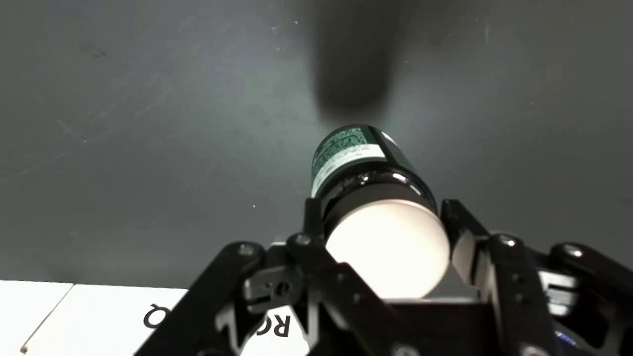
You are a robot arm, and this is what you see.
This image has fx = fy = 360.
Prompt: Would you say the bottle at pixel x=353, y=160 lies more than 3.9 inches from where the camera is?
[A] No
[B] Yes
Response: B

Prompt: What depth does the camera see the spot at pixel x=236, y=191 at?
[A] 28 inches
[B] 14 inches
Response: B

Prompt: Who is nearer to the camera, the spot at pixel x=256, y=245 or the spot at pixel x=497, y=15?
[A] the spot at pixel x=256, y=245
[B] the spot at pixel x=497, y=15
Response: A

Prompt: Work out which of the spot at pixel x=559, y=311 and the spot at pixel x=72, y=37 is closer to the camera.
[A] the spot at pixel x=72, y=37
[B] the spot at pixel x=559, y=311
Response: B

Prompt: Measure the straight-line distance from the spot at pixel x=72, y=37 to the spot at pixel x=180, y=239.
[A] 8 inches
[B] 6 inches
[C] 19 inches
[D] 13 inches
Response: A

